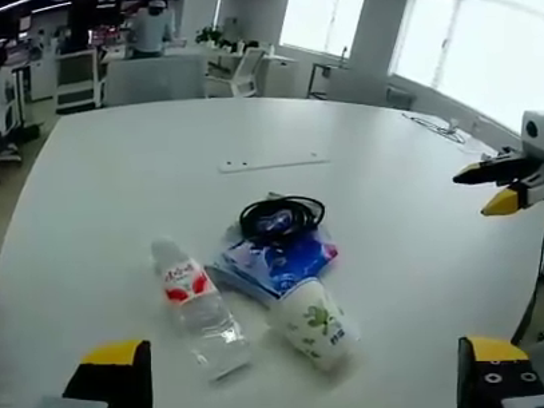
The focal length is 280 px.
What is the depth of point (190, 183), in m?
0.496
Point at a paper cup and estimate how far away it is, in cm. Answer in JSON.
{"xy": [306, 316], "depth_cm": 25.6}
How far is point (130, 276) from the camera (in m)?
0.302
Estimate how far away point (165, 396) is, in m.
0.203
